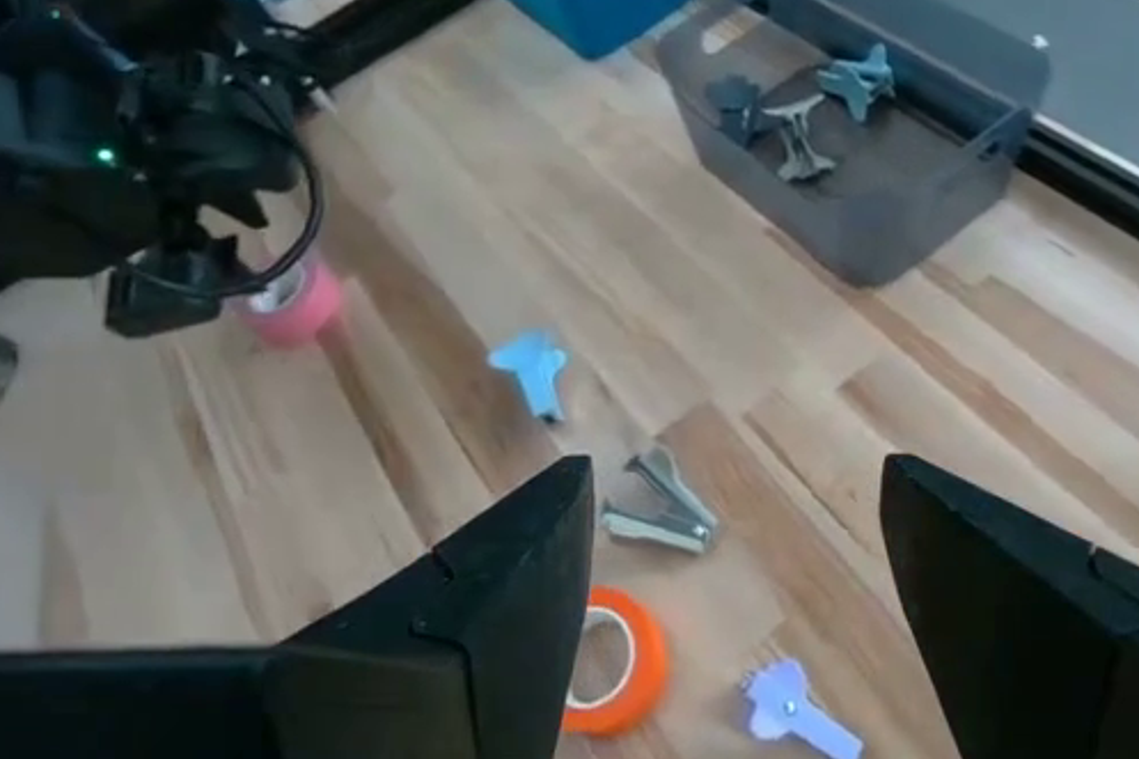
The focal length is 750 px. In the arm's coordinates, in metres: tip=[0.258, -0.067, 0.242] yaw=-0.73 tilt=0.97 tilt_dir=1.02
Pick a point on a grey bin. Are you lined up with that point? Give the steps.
Grey bin: at (872, 216)
Spot straight below the gripper: (855, 728)
Gap right in the image ≈ 0.039 m
Gap up in the image ≈ 0.220 m
Image right, in the arm's axes = (cos(yaw), sin(yaw)) = (cos(-0.73), sin(-0.73)) = (0.745, -0.667)
Image up, in the arm's axes = (-sin(yaw), cos(yaw)) = (0.667, 0.745)
Move = gap right × image right + gap up × image up = 0.039 × (0.745, -0.667) + 0.220 × (0.667, 0.745) = (0.176, 0.138) m
Goal = tip + move = (0.258, -0.067) + (0.176, 0.138) = (0.434, 0.071) m
Distance to move = √(0.176² + 0.138²) = 0.224 m
Lined up (within 0.02 m)? 0.224 ≥ 0.02, so no
